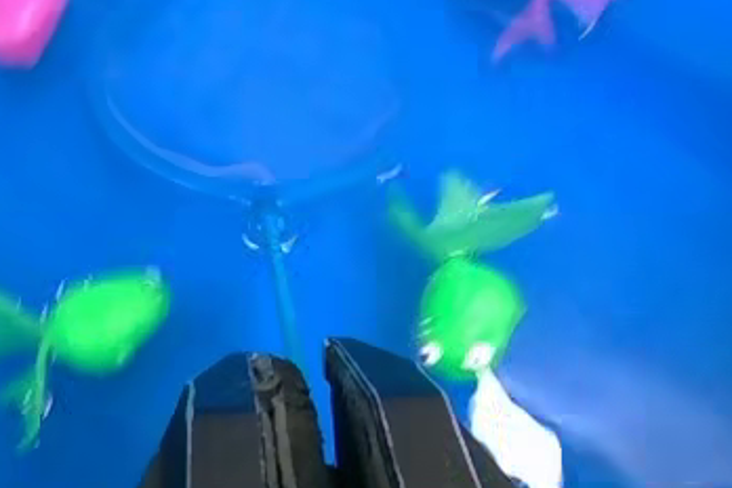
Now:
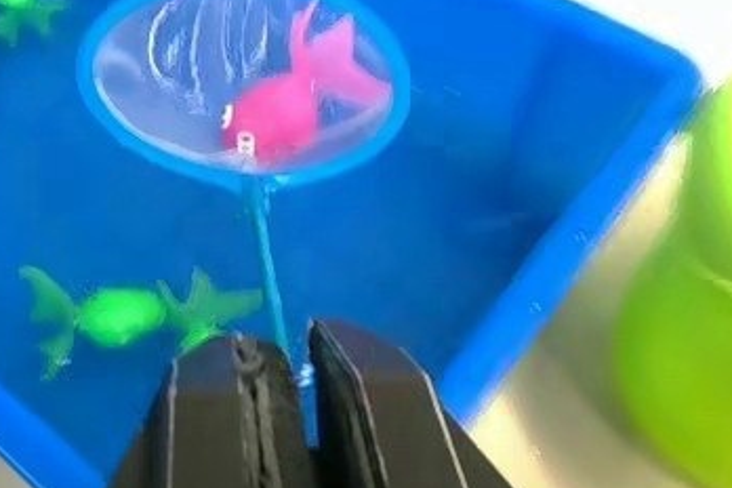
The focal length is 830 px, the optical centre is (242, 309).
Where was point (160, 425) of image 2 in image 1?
on the gripper
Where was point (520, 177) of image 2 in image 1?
out of view
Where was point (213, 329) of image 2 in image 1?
hidden
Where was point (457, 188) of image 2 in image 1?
[718, 128]
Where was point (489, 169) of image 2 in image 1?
out of view
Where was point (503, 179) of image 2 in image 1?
out of view
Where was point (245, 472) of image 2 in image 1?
on the gripper
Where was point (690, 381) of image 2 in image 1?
out of view
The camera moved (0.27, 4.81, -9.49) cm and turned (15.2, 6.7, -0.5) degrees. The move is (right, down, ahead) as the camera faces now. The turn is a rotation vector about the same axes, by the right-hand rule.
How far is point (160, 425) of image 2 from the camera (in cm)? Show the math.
In image 1: it moves with the camera, so can't triangulate
Depth by eye ≈ 7.0 cm
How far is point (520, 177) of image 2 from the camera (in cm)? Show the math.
In image 1: out of view, so can't triangulate
Depth by eye ≈ 25.5 cm
